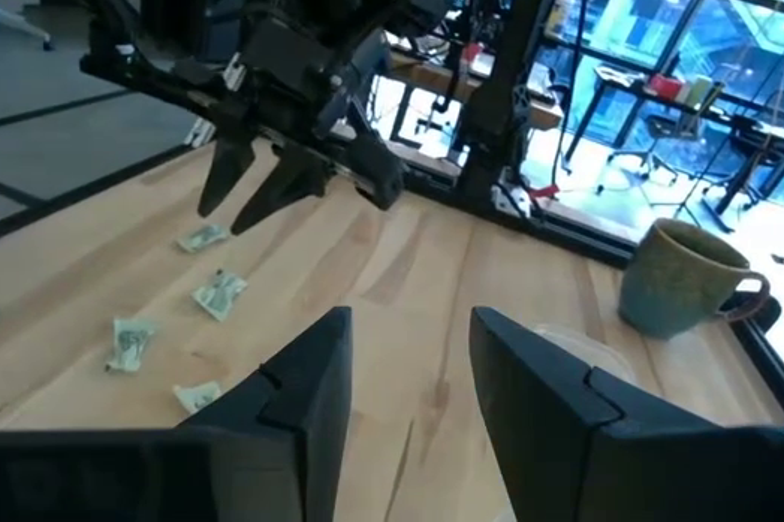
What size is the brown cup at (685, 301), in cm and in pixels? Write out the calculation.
Physical size ≈ 12.2 cm
Endpoints: (665, 337), (721, 240)
Size in pixels = sqrt((721 - 665)^2 + (337 - 240)^2) = 112 px
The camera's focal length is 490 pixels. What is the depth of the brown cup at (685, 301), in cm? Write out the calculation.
Distance from the camera = focal length * physical size / size in pixels = 490 * 12.2 / 112 = 53.4 cm
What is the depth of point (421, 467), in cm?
32.1
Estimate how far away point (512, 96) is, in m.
0.598
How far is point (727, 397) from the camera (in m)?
0.482
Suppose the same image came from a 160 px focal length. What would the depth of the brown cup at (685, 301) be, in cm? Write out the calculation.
Distance from the camera = focal length * physical size / size in pixels = 160 * 12.2 / 112 = 17.4 cm
